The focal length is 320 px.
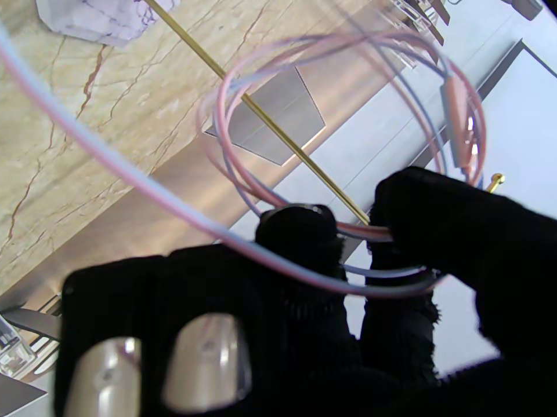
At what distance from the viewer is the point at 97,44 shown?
0.22m

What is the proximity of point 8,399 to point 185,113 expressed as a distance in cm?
43.3

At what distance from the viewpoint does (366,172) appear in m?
0.58

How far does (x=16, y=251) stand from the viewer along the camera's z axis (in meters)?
0.35

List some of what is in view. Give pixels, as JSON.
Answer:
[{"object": "coiled earphone cable", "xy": [346, 132]}]

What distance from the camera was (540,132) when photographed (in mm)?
755

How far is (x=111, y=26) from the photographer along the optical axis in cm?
19.8

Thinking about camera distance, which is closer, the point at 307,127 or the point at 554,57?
the point at 307,127

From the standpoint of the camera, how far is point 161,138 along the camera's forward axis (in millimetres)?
398

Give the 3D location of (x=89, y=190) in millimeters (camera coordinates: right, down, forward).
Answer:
(-211, -20, 368)

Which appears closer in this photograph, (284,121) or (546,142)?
(284,121)

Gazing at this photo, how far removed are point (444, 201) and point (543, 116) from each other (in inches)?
38.78

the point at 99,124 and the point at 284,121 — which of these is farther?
the point at 284,121

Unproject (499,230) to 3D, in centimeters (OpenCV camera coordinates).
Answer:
(4.3, 0.4, 5.8)

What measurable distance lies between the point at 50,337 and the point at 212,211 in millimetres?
271

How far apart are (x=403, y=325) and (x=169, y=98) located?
0.32 metres

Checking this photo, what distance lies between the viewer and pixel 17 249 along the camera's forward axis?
0.35 metres

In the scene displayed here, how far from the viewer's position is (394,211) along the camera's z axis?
8.2cm
